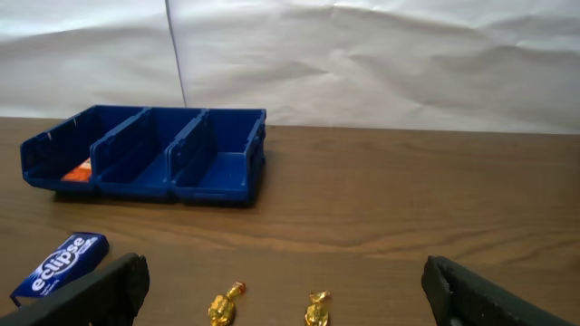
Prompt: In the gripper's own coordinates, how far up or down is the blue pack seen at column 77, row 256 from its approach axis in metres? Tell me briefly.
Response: Moving 0.137 metres down aligns it.

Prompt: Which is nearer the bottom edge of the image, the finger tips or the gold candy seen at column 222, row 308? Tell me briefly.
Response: The gold candy seen at column 222, row 308 is nearer the bottom of the image than the finger tips.

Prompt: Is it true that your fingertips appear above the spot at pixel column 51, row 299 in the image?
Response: Yes.

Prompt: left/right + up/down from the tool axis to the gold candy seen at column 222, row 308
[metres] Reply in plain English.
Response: 0.058 metres to the left and 0.153 metres down, then it's aligned.

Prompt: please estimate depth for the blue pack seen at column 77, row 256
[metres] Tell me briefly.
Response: 0.282 metres or so.

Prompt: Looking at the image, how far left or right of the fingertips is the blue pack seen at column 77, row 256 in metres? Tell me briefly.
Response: Just about 0.205 metres to the left.

